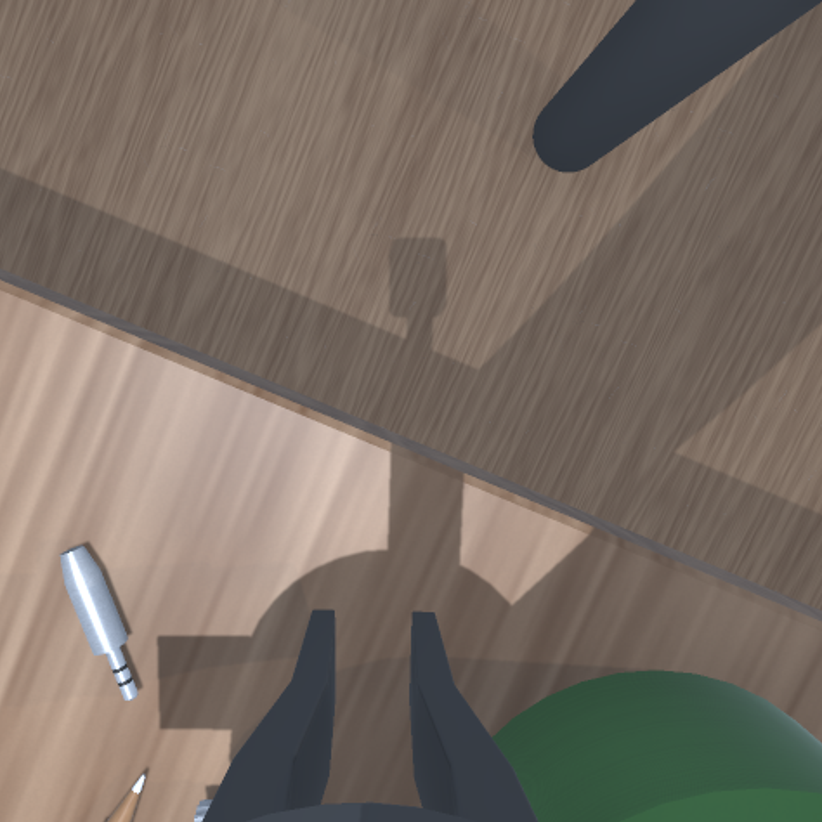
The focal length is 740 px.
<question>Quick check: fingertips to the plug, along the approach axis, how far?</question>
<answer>12 millimeters</answer>
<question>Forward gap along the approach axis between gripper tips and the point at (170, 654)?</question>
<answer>18 millimeters</answer>
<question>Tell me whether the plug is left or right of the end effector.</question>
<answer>left</answer>
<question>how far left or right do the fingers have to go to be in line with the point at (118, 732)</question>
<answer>left by 63 millimeters</answer>
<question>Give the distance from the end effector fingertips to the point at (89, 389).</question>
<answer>90 millimeters</answer>
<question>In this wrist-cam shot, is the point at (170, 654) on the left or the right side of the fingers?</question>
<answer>left</answer>
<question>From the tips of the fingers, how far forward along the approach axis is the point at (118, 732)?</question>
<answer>13 millimeters</answer>
